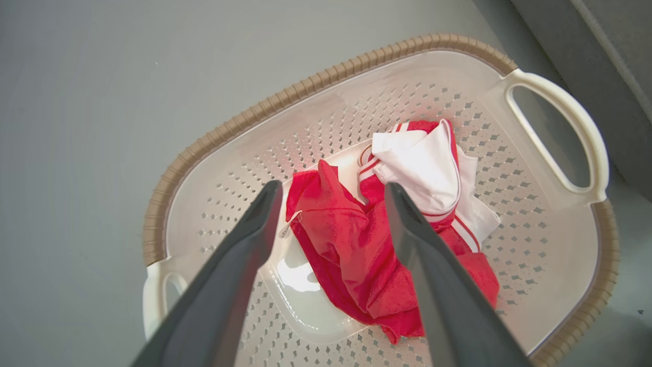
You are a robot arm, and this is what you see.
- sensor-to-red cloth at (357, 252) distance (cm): 24
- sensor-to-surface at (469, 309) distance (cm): 6
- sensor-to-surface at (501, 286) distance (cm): 24
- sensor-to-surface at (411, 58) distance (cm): 20
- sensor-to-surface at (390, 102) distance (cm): 25
